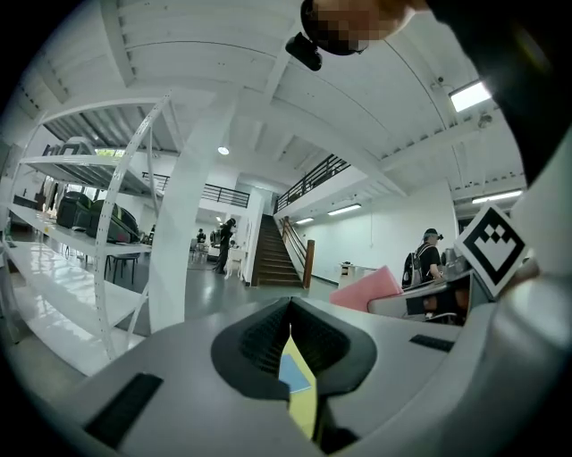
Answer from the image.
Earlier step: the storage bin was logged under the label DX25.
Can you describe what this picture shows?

A fisheye view past a dark gripper into a large white indoor space with metal shelving, a staircase and a few people.

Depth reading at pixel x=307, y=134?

It's about 1.49 m away.

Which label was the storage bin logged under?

The storage bin was logged under the label DX25.

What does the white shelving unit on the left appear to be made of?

Painted metal

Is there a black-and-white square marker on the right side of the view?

Yes, there is a black-and-white square marker on the right.

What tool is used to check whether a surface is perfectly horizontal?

A spirit level

